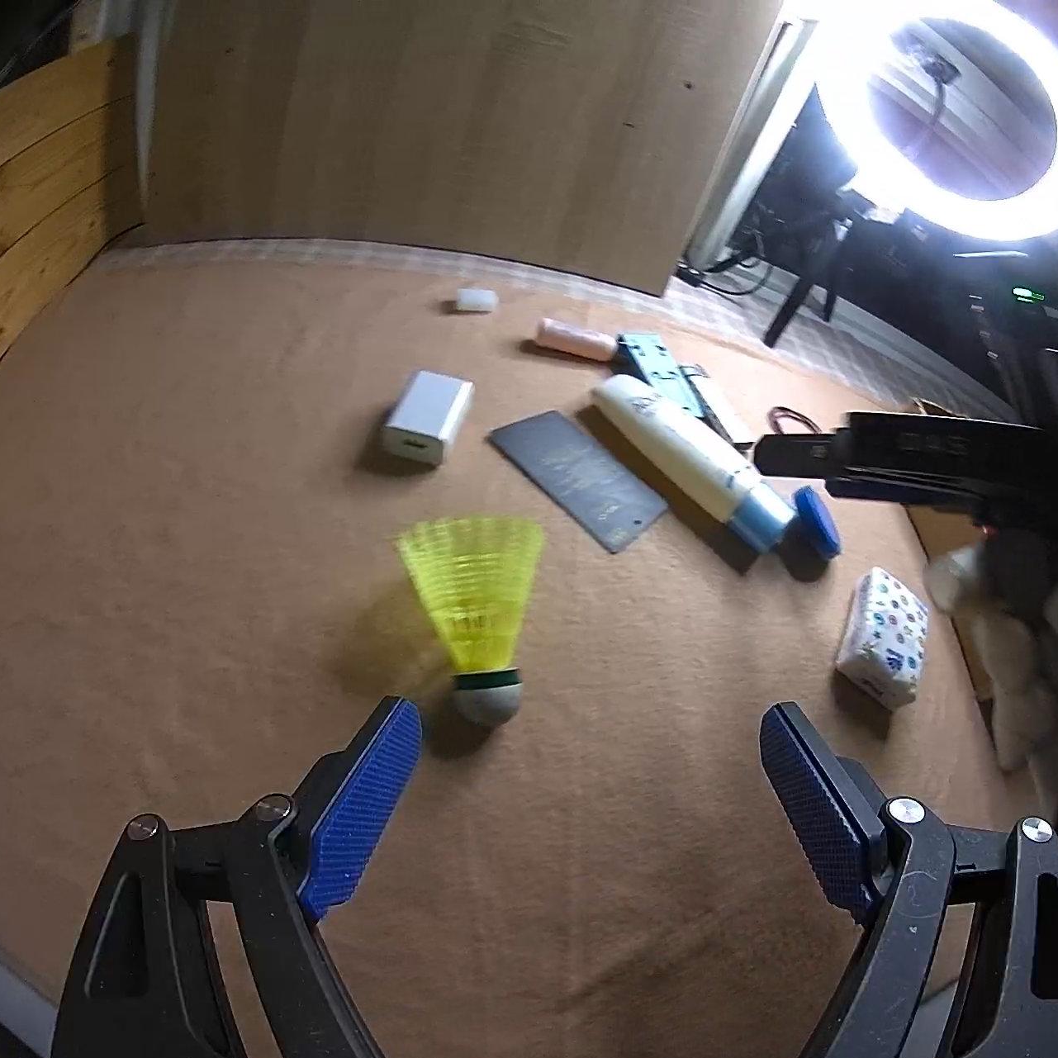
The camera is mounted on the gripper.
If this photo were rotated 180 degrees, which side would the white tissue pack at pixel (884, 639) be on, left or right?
left

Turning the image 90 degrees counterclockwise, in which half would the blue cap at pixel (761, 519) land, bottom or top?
top

